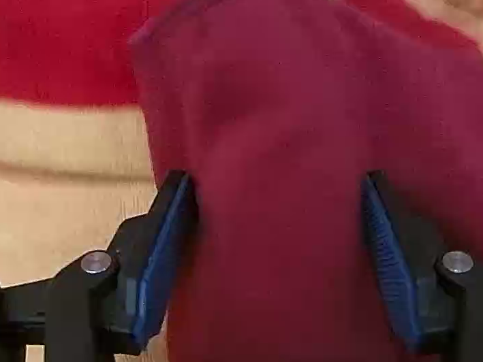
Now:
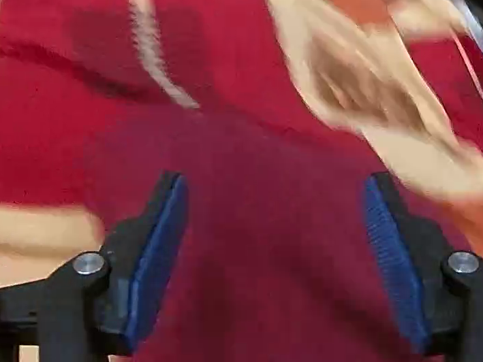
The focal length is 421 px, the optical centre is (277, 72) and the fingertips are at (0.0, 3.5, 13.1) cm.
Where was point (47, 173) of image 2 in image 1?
[76, 57]
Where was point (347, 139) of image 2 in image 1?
[447, 32]
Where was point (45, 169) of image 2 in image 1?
[70, 53]
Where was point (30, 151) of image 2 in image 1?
[51, 26]
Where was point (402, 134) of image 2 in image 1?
out of view
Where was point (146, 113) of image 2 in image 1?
out of view
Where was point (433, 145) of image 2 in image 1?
out of view
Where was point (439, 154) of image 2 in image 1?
out of view
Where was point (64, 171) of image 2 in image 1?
[95, 57]
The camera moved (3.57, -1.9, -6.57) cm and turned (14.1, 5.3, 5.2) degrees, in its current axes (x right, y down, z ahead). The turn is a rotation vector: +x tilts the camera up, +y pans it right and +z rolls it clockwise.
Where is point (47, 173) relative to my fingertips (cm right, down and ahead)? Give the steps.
Same point in image 1: (76, 57)
Lens distortion: too large to triangulate
Depth by eye ≈ 18.7 cm
Right of the camera ≈ -11.7 cm
Down from the camera ≈ 5.2 cm
From the fingertips = (right, down, depth) - fingertips = (-11.7, 5.2, 18.7) - (0.0, 3.5, 13.1) = (-11.7, 1.7, 5.6) cm
Is that point where the fingertips would close? no
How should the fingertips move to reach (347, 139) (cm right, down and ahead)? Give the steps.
Same point in image 1: (447, 32)
Lens distortion: too large to triangulate
Depth by eye ≈ 29.7 cm
Right of the camera ≈ 5.1 cm
Down from the camera ≈ 4.8 cm
From the fingertips = (right, down, depth) - fingertips = (5.1, 4.8, 29.7) - (0.0, 3.5, 13.1) = (5.1, 1.3, 16.6) cm
Is that point where the fingertips would close? no
